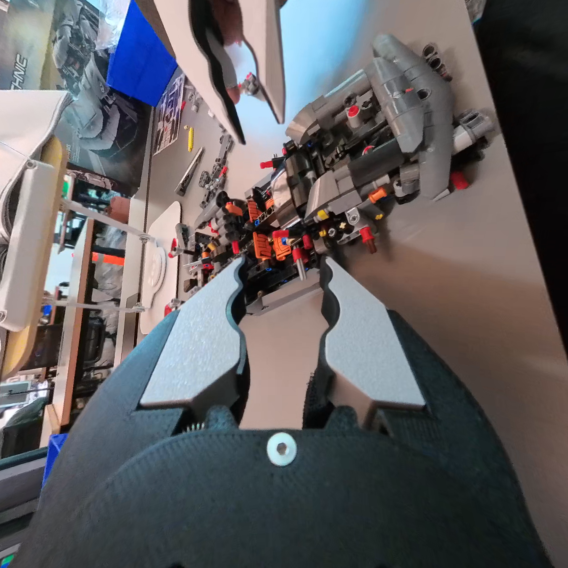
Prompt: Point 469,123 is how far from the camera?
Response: 112 millimetres.

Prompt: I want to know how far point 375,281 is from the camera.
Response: 155 millimetres.

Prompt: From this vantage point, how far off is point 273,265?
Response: 183 millimetres.

